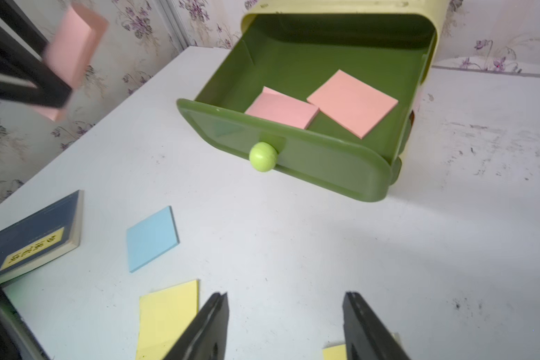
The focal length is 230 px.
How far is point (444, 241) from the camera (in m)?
0.293
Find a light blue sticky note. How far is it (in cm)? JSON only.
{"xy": [151, 235], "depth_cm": 38.0}
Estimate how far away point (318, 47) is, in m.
0.295
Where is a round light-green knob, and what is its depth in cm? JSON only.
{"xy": [263, 156], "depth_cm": 19.0}
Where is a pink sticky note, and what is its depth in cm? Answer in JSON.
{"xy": [346, 99], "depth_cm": 24.5}
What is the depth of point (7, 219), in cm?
47.4
